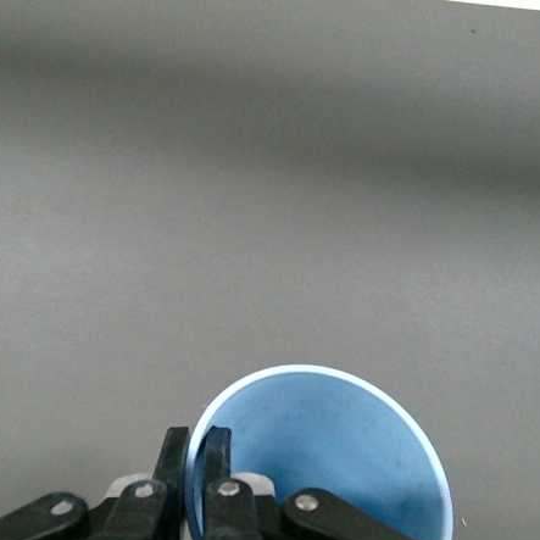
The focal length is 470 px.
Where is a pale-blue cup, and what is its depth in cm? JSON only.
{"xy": [311, 426], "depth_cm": 18.2}
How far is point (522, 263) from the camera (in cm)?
44.0
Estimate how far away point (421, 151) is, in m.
0.46
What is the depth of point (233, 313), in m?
0.41
